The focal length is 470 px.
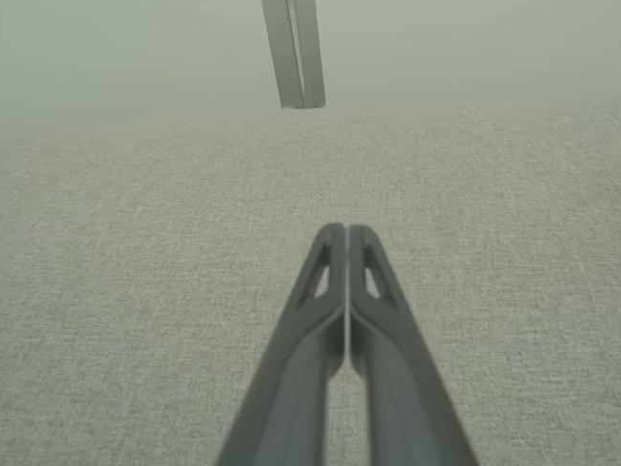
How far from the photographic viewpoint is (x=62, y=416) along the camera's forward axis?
22.3 cm

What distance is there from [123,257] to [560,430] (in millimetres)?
250

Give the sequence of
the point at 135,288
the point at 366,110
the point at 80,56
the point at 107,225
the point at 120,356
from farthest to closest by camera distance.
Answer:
the point at 80,56 → the point at 366,110 → the point at 107,225 → the point at 135,288 → the point at 120,356

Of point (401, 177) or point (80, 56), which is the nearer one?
point (401, 177)

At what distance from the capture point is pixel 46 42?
2.532 feet

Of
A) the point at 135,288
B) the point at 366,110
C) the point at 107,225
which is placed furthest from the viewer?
the point at 366,110

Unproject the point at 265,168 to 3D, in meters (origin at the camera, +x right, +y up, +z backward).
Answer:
(-0.034, 0.049, -0.359)

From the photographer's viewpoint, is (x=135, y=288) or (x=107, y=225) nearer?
(x=135, y=288)

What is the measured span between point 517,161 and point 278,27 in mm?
492

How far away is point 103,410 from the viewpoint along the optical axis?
0.223 metres

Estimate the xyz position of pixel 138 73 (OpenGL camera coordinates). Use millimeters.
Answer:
(-290, 268, -784)

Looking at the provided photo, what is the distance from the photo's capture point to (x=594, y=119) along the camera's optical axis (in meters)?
0.378

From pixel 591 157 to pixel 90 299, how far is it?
1.131 feet

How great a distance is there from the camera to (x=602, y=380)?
0.203 metres

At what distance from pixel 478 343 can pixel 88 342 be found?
0.196 meters

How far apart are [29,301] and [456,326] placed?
23.9cm

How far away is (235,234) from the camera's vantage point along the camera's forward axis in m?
0.300

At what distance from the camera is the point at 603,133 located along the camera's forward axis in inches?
14.02

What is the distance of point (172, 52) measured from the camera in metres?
0.751

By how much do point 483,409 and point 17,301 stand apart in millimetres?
258

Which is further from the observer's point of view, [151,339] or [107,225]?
[107,225]

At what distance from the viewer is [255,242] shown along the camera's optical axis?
29.1cm

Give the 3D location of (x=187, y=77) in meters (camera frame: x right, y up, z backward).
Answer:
(-0.205, 0.259, -0.775)
